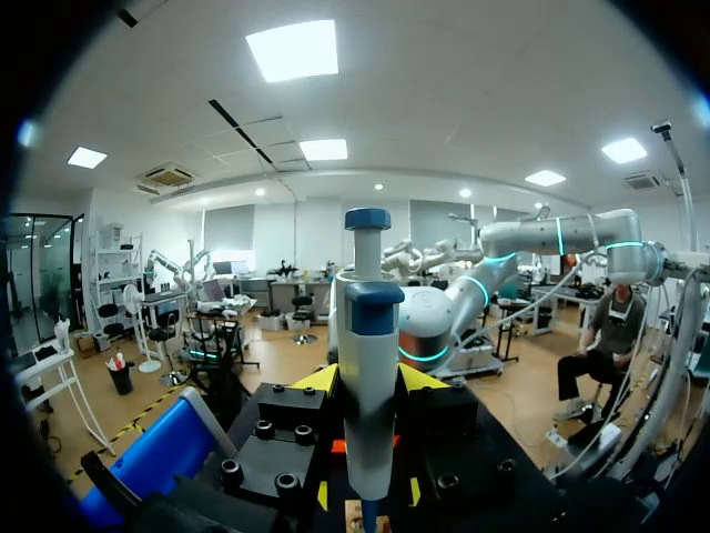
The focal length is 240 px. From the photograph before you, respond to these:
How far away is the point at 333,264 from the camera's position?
4211 millimetres

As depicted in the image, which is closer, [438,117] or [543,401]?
[543,401]

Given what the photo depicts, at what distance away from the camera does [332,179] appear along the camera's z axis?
3768 millimetres

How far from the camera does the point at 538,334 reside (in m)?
2.93

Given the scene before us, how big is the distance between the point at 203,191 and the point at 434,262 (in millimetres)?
4145

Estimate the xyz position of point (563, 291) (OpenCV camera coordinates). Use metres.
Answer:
(2.752, 0.189, 2.451)

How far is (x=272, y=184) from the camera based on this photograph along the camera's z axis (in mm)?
3764

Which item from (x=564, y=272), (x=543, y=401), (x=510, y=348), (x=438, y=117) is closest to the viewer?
(x=543, y=401)

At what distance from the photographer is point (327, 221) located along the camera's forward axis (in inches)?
202.07

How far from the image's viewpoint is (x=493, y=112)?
1.65 meters

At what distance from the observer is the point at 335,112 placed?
1922mm

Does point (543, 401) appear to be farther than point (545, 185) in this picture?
No

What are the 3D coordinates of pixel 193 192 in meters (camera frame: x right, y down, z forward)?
(-3.225, -1.593, 3.315)

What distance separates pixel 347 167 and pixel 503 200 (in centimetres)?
356.1

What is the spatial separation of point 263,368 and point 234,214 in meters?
4.35

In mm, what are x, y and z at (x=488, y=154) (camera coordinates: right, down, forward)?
(1711, -1724, 2655)

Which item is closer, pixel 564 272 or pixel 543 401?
pixel 543 401

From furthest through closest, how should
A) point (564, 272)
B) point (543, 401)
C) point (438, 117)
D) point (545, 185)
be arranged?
point (564, 272)
point (545, 185)
point (438, 117)
point (543, 401)

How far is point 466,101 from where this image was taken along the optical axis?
5.166 ft

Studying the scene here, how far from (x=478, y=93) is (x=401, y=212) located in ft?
12.57

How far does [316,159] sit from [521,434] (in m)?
3.94

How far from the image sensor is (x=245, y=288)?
5015mm

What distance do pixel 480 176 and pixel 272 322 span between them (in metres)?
4.34
